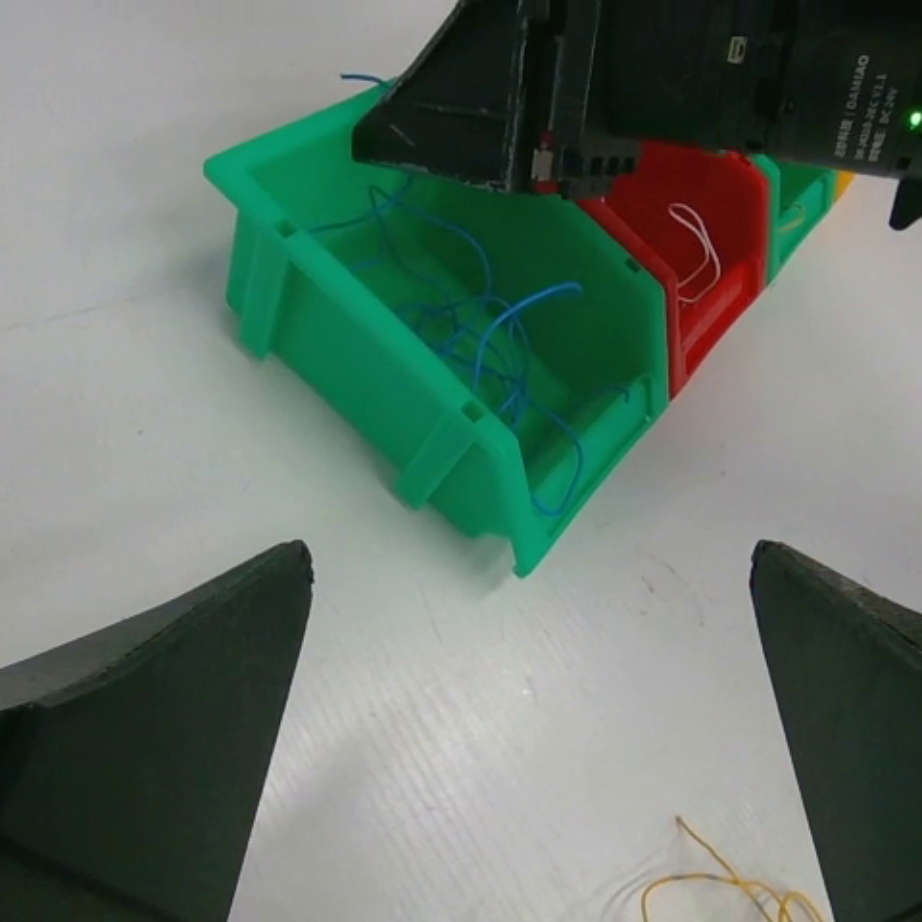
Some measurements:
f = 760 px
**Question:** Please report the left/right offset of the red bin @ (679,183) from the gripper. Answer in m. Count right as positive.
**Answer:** 0.077

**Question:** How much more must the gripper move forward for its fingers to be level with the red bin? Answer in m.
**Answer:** 0.295

